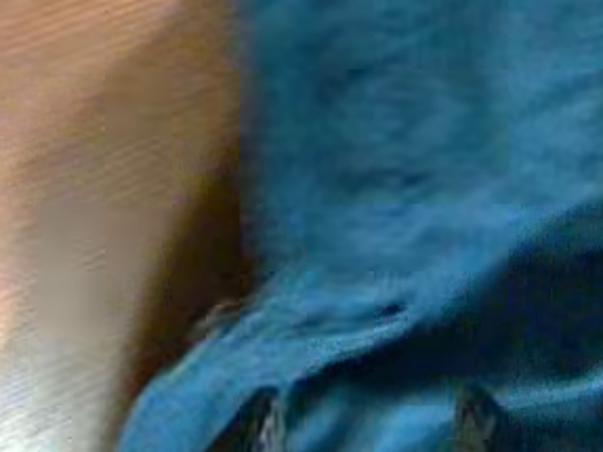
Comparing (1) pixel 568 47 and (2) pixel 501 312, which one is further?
(2) pixel 501 312

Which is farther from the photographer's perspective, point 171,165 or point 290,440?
point 290,440

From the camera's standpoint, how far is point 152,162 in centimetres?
16.0

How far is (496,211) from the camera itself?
17.5cm

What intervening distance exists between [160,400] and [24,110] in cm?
7.5

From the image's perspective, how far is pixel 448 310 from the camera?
0.186 meters

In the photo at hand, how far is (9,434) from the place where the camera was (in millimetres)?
179

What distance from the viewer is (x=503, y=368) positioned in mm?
185

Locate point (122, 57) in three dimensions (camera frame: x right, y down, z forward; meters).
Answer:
(-0.038, -0.036, 0.150)

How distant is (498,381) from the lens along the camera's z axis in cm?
18.5

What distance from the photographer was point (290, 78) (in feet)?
0.509

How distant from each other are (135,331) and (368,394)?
0.063m

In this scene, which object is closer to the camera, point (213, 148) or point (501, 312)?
point (213, 148)

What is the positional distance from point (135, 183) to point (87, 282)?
0.027 metres

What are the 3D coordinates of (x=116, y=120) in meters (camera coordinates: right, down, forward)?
(-0.040, -0.023, 0.155)

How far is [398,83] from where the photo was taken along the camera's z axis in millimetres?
157

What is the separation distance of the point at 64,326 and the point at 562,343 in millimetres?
129

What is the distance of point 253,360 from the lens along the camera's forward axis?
0.575 feet

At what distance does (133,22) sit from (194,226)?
0.049 metres

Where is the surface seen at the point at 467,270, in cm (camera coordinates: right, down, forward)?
(4.5, 1.2, 18.1)

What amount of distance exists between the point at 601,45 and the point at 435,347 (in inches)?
3.62
